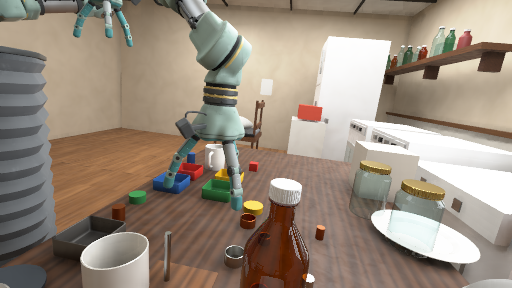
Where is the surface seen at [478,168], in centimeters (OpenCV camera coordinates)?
(115.4, 12.7, 125.1)

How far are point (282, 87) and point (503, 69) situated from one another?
3.053 metres

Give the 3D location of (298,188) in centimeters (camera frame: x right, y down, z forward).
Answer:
(4.4, 4.6, 25.0)

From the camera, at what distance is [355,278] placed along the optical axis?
0.470 m

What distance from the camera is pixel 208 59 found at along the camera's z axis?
373mm

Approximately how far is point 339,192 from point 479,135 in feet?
7.268

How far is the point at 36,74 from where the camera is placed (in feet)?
1.882

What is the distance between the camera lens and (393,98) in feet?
14.375

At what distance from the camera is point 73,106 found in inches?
163.72

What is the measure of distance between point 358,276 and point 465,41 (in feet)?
8.652

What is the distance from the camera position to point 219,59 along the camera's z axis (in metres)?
0.373

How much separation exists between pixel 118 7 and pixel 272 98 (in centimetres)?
408.0

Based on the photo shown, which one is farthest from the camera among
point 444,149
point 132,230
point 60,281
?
point 444,149

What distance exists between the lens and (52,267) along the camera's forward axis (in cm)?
41.8

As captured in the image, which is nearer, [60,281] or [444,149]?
[60,281]

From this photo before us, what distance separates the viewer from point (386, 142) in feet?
5.330

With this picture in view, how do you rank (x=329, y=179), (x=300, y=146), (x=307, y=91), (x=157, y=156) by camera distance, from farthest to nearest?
(x=307, y=91) > (x=157, y=156) > (x=300, y=146) > (x=329, y=179)

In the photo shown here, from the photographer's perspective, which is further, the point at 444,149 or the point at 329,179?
the point at 444,149

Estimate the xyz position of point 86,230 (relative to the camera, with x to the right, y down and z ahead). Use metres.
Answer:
(-0.360, 0.184, 0.512)

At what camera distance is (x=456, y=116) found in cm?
266.9

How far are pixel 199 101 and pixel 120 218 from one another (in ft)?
15.084

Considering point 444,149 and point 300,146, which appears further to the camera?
point 300,146

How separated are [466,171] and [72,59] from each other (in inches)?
205.07
